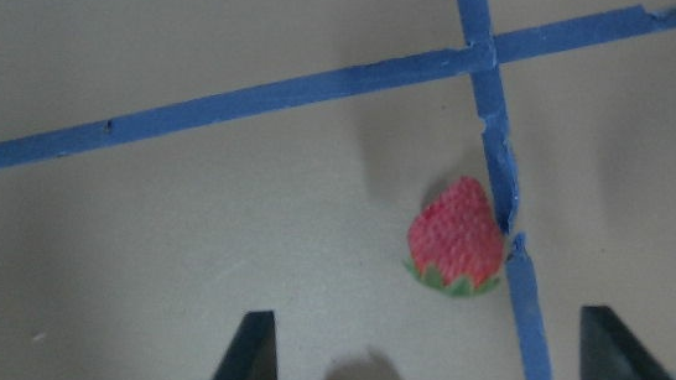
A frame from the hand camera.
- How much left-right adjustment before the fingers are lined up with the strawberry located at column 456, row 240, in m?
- 0.012 m right
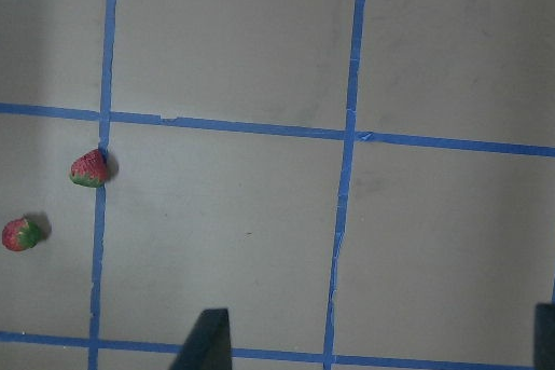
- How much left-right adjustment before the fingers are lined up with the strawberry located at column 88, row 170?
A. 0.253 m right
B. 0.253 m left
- B
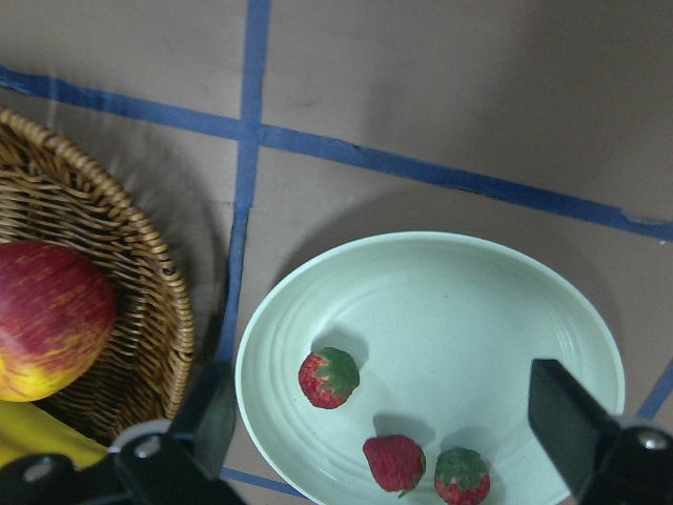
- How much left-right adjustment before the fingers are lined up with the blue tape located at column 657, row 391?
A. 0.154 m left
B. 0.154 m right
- B
